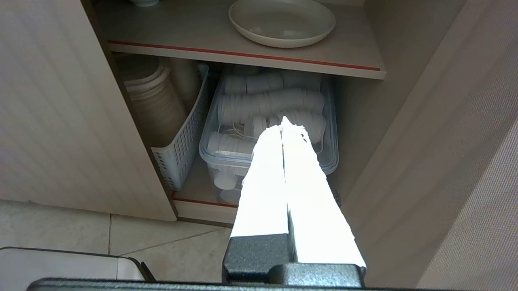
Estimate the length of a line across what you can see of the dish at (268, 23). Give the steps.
True size ≈ 19.1 cm
Edges: (232, 23), (334, 23)
Apparent size = 334 − 232 = 102 px
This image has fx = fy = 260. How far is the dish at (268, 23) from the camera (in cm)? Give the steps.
Depth = focal length × true size ÷ apparent size = 260 × 19.1 ÷ 102 = 48.7 cm
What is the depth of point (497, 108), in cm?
20.7
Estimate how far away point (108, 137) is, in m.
0.448
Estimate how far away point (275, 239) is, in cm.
7.1
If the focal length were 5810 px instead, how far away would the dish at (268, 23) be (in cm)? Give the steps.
Depth = focal length × true size ÷ apparent size = 5810 × 19.1 ÷ 102 = 1088.0 cm
